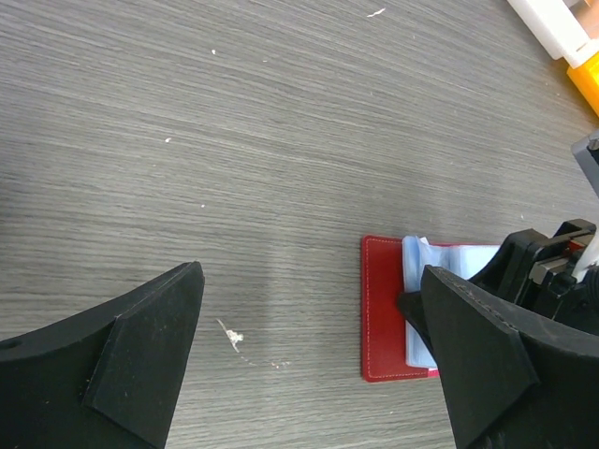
> Tell me if pixel (192, 378) is nearer to the camera than 45cm. Yes or no?
Yes
> Depth of pixel (1, 133) from the viewer? Round it.
22cm
> Of pixel (91, 406) and pixel (558, 270), which has the smaller depth?
Pixel (91, 406)
> Is pixel (506, 427) set back farther from the camera than pixel (111, 68)? Yes or no?
No
> Find the depth of pixel (557, 359). Round it.
7cm
> Find the real distance, not the image one, between pixel (1, 133) and pixel (192, 378). Round it.
17cm
